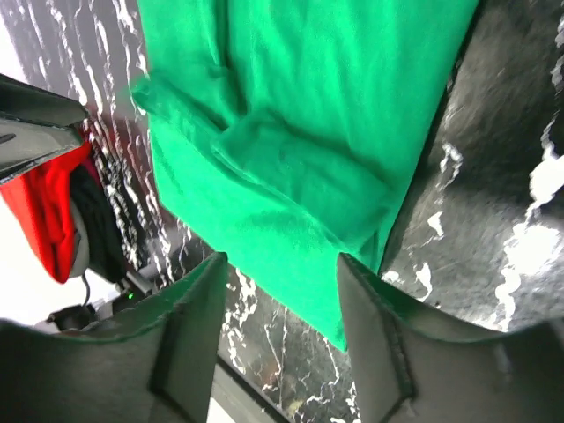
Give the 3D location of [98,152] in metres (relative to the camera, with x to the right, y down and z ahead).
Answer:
(-0.258, -0.087, 0.472)

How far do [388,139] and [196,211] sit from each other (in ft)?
0.638

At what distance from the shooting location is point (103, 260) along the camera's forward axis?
0.578m

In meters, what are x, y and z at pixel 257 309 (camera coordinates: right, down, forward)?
(-0.027, 0.092, 0.334)

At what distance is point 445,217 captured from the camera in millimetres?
164

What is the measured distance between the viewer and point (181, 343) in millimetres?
86

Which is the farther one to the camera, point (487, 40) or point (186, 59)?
point (186, 59)

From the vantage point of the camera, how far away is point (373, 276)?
11.3 cm

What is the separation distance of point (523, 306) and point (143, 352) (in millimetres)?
163

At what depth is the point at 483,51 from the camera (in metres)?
0.127

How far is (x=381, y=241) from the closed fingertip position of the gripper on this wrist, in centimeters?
6.3

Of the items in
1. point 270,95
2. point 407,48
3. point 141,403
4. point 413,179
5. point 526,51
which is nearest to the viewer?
point 141,403

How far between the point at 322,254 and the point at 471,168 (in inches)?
3.58

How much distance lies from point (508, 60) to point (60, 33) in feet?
1.510

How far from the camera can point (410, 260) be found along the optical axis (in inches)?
7.39

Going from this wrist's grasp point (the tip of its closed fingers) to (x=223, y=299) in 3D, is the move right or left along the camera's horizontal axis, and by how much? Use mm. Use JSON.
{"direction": "left", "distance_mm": 24}

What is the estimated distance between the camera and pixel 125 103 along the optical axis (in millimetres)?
350

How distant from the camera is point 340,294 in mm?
144

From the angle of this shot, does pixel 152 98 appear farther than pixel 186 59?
Yes

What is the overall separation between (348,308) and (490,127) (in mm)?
91

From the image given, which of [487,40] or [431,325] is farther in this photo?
[487,40]

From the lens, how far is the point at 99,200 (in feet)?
1.716

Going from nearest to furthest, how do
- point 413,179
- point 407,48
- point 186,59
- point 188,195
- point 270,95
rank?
point 407,48 < point 413,179 < point 270,95 < point 186,59 < point 188,195

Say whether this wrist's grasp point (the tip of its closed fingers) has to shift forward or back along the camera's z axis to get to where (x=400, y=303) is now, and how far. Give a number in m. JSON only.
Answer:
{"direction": "back", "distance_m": 0.060}

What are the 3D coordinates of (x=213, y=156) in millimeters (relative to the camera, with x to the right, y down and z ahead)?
(-50, -41, 242)

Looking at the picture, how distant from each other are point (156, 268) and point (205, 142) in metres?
0.320

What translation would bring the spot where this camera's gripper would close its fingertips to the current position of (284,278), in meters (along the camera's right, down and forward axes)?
(0.001, 0.023, 0.086)
